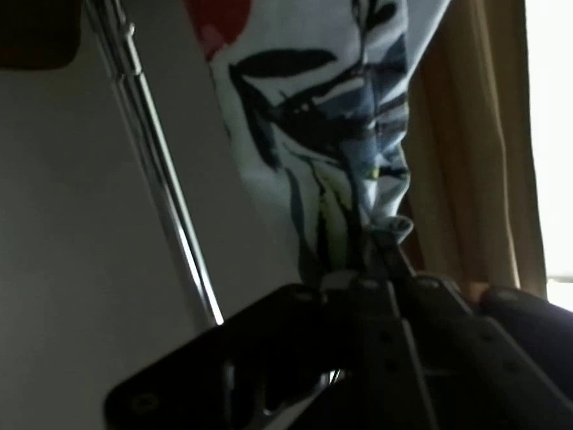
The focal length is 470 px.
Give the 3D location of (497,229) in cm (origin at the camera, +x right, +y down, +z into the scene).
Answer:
(44.5, 3.1, 99.9)

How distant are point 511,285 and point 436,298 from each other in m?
1.00

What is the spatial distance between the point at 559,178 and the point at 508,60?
0.29 meters

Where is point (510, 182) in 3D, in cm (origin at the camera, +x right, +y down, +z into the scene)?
(46.8, -6.8, 99.1)

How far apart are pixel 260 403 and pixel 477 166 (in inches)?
38.26

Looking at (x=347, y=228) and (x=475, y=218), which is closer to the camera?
(x=347, y=228)

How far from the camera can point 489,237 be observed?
101.6 centimetres

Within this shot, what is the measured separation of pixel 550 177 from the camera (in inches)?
40.06

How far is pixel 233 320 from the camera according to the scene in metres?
0.11

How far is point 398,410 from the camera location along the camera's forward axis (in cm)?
7.6

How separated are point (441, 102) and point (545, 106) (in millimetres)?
204

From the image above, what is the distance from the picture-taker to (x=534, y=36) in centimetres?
92.1

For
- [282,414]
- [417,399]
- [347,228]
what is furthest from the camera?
[347,228]

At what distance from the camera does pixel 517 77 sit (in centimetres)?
91.3

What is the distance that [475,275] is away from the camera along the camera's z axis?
3.541ft

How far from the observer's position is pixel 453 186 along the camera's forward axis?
1.06m

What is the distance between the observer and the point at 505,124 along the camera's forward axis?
957 millimetres

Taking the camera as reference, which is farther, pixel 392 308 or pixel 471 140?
pixel 471 140

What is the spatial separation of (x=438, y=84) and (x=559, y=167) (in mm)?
312

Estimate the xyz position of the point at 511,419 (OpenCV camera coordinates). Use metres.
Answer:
(0.037, 0.033, 0.077)

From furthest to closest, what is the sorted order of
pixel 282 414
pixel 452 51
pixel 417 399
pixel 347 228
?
pixel 452 51 → pixel 347 228 → pixel 282 414 → pixel 417 399
